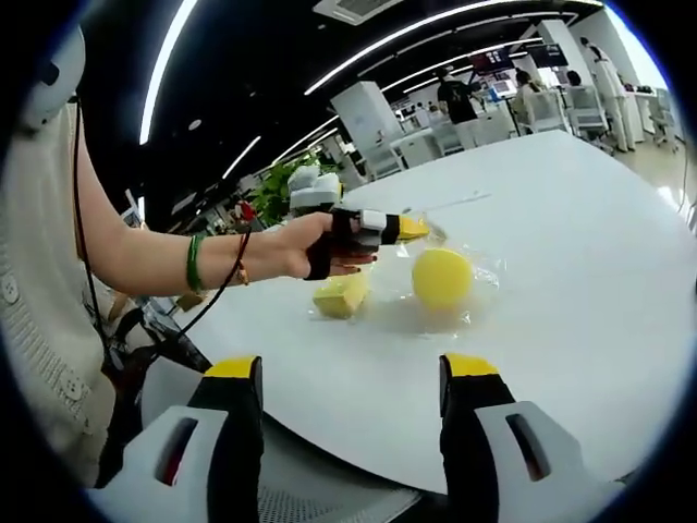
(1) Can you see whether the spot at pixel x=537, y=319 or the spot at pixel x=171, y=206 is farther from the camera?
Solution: The spot at pixel x=171, y=206.
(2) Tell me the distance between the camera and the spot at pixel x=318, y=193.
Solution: 284 mm.
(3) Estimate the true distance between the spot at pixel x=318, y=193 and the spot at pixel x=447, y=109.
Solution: 2862 mm.
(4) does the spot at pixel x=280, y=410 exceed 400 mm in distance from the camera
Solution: No.
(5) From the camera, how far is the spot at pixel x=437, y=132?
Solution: 2756 mm.
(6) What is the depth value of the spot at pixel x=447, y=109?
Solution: 2203 mm.
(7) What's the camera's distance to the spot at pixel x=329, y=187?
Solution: 289 mm.
